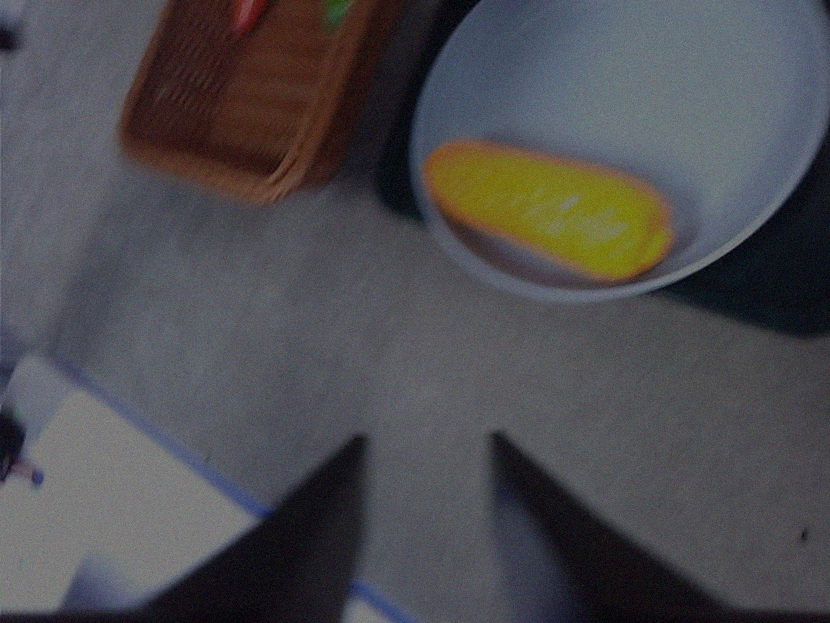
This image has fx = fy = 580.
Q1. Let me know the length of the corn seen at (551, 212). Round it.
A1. 5 in.

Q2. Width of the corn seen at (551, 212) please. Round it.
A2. 2 in.

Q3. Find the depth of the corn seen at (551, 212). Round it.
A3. 11 in.

